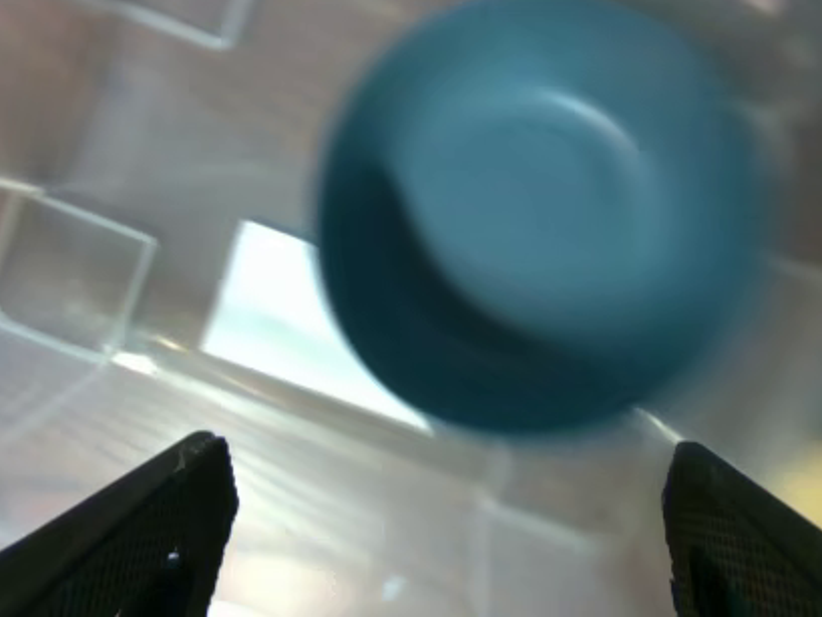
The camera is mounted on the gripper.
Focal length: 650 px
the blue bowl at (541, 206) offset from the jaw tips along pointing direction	8.3 inches
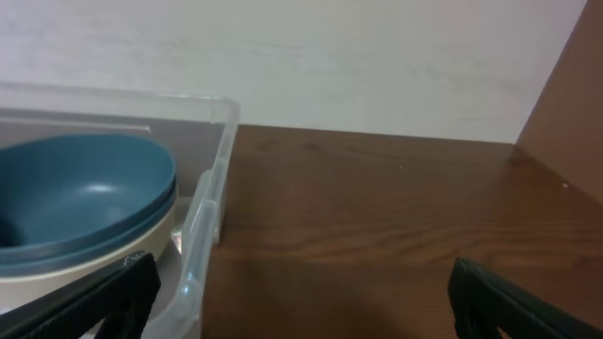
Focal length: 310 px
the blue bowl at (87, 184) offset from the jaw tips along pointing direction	8.2 inches
